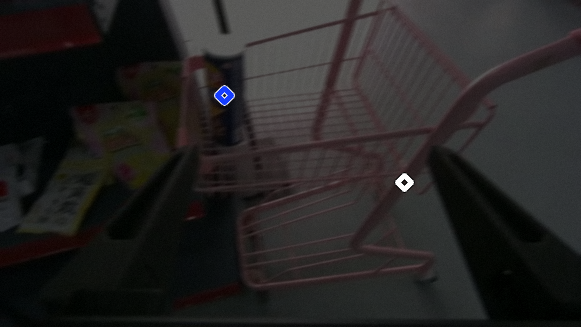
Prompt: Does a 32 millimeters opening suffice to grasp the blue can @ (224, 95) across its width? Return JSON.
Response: {"estimate": false}

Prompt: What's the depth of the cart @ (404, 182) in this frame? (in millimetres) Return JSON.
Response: {"estimate_mm": 511}

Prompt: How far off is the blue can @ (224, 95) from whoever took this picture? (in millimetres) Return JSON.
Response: {"estimate_mm": 532}

